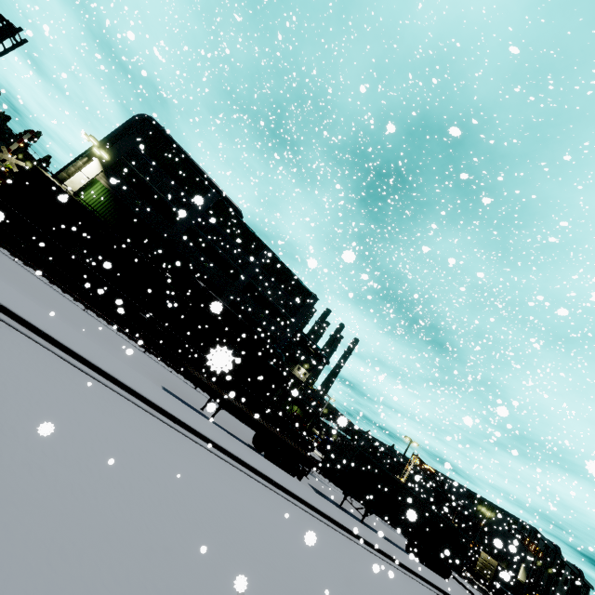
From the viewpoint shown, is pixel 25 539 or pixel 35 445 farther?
pixel 35 445

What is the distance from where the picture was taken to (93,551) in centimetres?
368

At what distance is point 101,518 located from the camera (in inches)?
169

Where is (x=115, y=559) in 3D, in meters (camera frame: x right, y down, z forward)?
(-2.34, 3.37, 3.83)

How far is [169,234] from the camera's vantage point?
28.3 metres

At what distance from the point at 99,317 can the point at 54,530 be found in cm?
1759

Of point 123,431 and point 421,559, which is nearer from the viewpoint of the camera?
point 123,431

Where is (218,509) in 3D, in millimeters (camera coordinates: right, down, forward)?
(-1892, 5093, 7164)

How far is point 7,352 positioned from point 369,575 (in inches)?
530

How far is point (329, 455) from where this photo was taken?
2145 cm

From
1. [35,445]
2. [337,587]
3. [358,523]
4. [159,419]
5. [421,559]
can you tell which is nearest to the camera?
[35,445]

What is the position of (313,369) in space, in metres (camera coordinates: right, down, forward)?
(2.98, 13.21, 54.53)

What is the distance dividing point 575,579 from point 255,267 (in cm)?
11768

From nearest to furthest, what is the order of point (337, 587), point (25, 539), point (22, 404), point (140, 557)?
point (25, 539), point (140, 557), point (22, 404), point (337, 587)

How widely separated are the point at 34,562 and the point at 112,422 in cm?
462

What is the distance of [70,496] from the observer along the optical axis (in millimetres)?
4234

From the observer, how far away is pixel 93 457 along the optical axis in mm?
5449

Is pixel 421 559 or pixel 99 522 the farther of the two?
pixel 421 559

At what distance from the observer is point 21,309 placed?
930 cm

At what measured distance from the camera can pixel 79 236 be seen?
922 inches

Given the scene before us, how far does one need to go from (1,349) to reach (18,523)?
16.7ft

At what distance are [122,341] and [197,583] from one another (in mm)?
16011

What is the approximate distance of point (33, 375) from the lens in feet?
21.9
